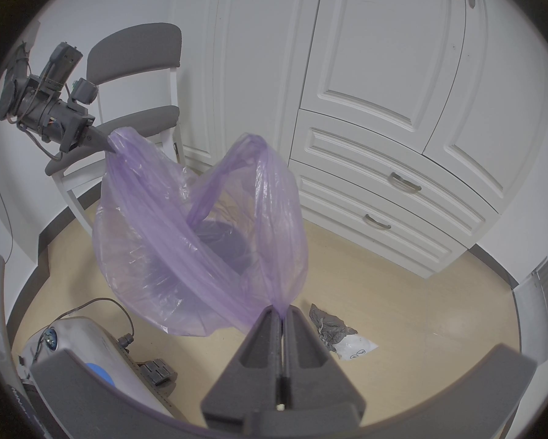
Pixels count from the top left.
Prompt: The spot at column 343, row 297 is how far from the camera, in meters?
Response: 0.482

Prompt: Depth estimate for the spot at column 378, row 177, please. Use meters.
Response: 0.444

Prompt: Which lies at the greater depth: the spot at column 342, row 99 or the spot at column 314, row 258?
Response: spot at column 314, row 258

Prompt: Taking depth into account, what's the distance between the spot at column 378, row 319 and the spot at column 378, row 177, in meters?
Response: 0.484

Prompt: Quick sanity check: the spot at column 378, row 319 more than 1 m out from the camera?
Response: no

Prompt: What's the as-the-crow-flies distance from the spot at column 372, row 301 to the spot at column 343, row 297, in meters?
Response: 0.122

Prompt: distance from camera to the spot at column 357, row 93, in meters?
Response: 0.338

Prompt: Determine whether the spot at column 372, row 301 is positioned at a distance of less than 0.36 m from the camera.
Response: no

